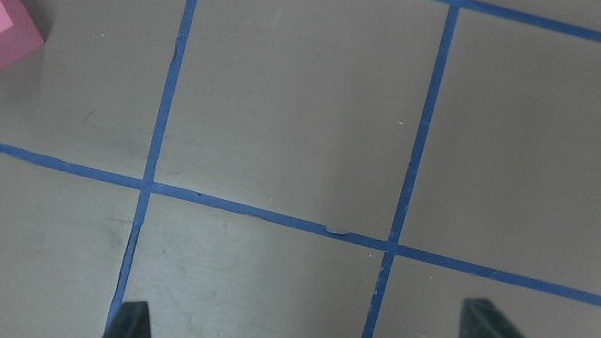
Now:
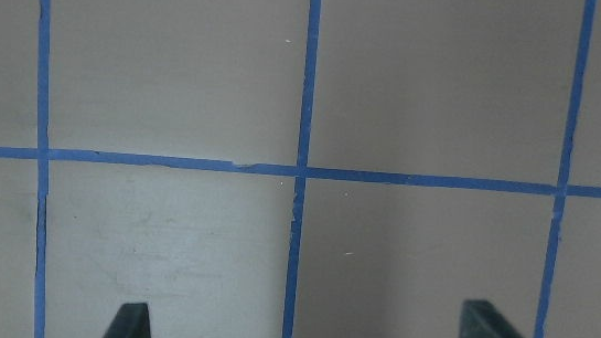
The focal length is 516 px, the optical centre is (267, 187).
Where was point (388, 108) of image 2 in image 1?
[485, 203]
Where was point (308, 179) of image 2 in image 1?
[396, 256]
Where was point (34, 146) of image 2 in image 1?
[140, 177]
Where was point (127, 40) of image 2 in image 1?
[250, 94]
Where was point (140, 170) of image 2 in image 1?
[236, 218]
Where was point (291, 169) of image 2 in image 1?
[382, 244]
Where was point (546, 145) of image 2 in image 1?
out of view
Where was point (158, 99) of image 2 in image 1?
[267, 155]
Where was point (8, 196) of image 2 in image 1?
[103, 219]
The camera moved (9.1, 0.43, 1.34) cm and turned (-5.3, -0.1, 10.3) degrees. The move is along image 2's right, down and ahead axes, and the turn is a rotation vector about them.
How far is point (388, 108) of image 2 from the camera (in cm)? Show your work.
In image 1: (485, 203)
Lens distortion: small
Without the rotation = (485, 203) rotated by (5.3, 0.1, -10.3) degrees = (482, 116)
Parallax in x = 482 - 388 = 94 px
Pixels from centre = 482 - 267 = 215 px
Depth = (focal length * move right - pixels from centre * move ahead) / parallax = (516 * 9.1 - 215 * 1.34) / 94 = (4695.6 - 288.1) / 94 = 4407.5 / 94 = 46.9 cm
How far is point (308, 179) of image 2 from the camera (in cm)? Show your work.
In image 1: (396, 256)
Lens distortion: small
Without the rotation = (396, 256) rotated by (5.3, 0.1, -10.3) degrees = (402, 184)
Parallax in x = 402 - 308 = 94 px
Pixels from centre = 402 - 267 = 135 px
Depth = (focal length * move right - pixels from centre * move ahead) / parallax = (516 * 9.1 - 135 * 1.34) / 94 = (4695.6 - 180.9) / 94 = 4514.7 / 94 = 48.0 cm
